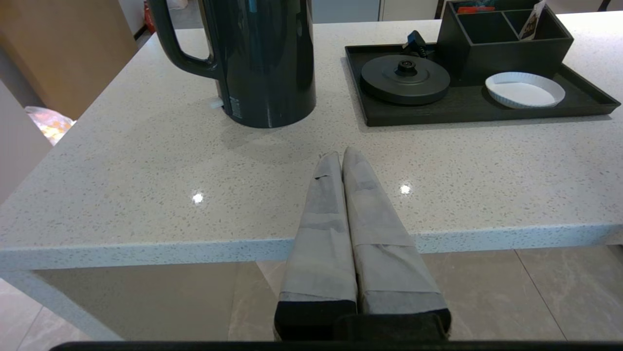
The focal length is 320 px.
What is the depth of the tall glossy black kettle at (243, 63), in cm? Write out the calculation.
Actual span ≈ 16.7 cm
Opposite edges: (174, 63), (313, 63)
Span in the image = 313 - 174 = 139 px
Depth = focal length * actual span / span in the image = 320 * 16.7 / 139 = 38.4 cm
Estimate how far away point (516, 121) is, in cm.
44.6
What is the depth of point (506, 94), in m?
0.469
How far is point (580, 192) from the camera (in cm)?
34.8
